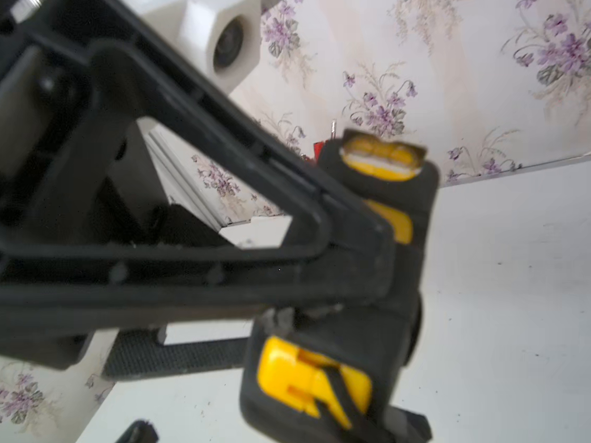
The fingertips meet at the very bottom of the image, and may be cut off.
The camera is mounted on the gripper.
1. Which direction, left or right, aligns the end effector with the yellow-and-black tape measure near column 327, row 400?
Right.
